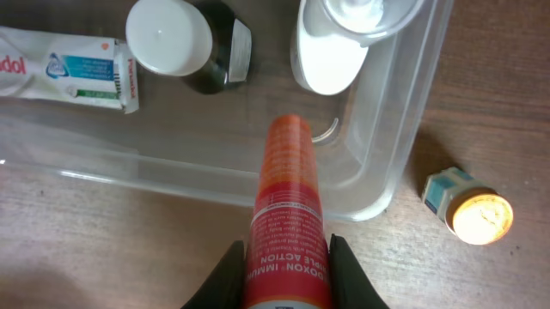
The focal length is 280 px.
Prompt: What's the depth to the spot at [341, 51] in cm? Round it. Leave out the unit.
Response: 12

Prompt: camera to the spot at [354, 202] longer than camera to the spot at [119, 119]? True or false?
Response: False.

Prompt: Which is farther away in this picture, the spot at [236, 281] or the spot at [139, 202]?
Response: spot at [139, 202]

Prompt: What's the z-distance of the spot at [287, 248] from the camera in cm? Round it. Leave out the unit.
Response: 8

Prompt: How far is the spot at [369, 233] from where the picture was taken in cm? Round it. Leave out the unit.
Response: 25

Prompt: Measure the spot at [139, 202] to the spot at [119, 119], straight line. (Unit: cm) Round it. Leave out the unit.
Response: 8

